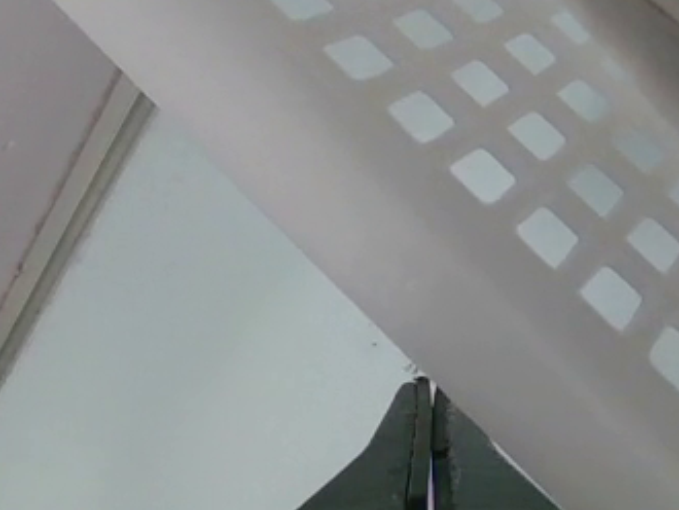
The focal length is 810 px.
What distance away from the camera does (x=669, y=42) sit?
16.3 cm

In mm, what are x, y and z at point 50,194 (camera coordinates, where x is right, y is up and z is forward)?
(-103, 21, 307)

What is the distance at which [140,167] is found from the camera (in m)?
0.254

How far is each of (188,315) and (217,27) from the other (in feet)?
0.566

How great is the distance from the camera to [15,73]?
260 mm

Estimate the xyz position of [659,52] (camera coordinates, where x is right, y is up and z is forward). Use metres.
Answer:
(0.066, 0.042, 0.163)

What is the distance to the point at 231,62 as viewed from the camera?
0.320ft

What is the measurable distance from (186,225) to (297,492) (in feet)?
0.301

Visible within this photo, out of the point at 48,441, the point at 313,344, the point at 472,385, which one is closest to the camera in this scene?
the point at 472,385

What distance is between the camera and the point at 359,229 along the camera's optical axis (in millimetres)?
95

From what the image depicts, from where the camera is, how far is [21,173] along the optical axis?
0.981 ft

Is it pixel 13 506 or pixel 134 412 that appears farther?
pixel 13 506

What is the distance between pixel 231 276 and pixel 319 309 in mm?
32

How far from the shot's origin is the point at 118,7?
0.098 metres

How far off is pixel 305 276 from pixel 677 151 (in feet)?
0.364

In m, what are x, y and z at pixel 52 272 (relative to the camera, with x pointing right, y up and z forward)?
(-0.100, -0.007, 0.297)

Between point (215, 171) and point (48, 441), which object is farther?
point (48, 441)

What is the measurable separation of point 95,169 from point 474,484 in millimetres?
211

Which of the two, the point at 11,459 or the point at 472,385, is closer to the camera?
the point at 472,385

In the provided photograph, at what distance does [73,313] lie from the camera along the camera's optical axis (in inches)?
11.46

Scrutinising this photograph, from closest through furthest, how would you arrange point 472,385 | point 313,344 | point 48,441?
point 472,385, point 313,344, point 48,441

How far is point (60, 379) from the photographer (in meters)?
0.306

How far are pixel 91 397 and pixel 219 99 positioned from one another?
0.227 metres
